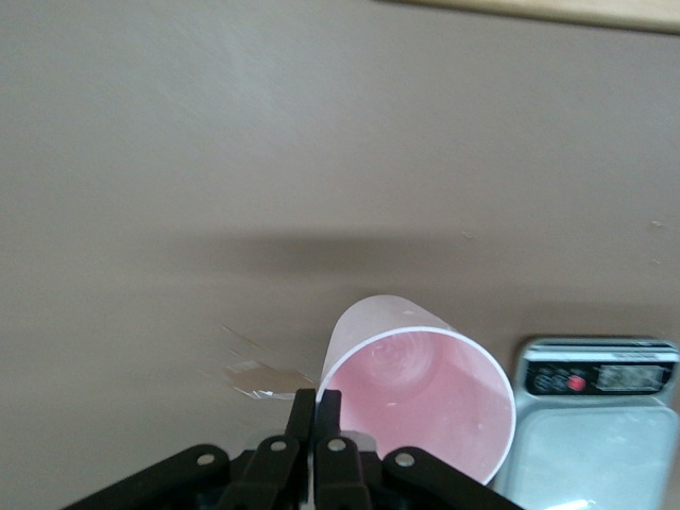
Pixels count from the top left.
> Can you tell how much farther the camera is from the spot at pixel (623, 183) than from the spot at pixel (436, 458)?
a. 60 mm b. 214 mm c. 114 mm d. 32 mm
b. 214 mm
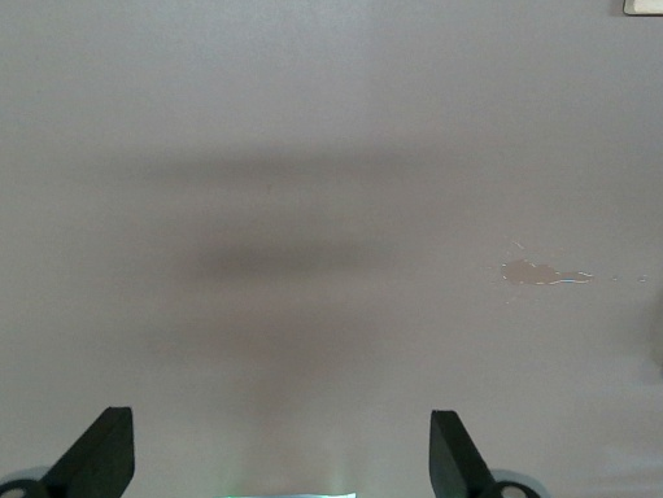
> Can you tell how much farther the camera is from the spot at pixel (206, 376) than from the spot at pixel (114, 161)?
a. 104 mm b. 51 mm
a. 104 mm
